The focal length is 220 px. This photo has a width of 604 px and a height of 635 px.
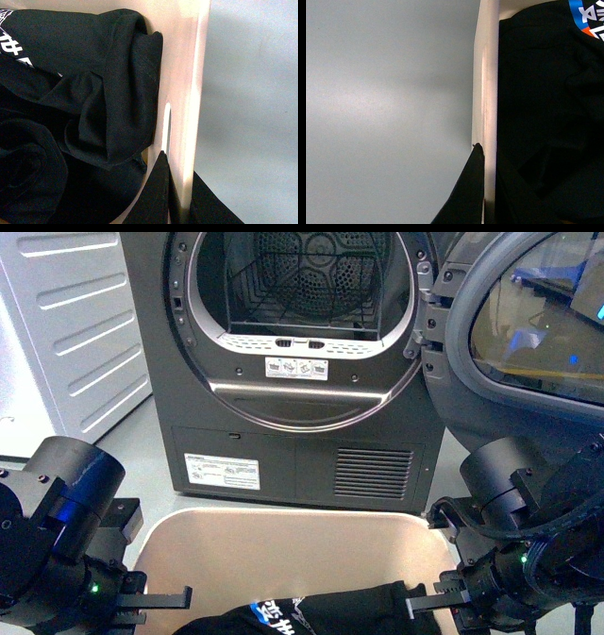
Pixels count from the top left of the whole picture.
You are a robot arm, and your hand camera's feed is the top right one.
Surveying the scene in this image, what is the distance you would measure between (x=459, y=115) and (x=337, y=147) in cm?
17.0

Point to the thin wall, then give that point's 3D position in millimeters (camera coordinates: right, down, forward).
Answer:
(487, 56), at (11, -19, 74)

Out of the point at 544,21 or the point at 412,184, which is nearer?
the point at 544,21

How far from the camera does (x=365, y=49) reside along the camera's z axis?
0.28 metres

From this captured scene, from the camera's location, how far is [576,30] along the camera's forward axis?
0.702 feet

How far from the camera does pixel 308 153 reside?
30.2cm

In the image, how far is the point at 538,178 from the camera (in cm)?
21.7

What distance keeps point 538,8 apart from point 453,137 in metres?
0.18

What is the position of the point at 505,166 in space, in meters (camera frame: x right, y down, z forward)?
(0.018, 0.020, 0.079)

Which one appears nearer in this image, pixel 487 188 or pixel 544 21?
pixel 487 188

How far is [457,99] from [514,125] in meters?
0.09

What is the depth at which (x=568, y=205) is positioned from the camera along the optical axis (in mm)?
202

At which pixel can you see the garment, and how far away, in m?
[561, 112], 0.232 m

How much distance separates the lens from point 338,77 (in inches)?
11.40

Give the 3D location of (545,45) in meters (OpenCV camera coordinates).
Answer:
(0.091, -0.067, 0.218)

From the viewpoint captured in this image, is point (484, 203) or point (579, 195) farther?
point (579, 195)

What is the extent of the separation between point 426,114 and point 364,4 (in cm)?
15.9

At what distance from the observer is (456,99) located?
0.29 meters

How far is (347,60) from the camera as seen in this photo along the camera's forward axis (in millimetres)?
286
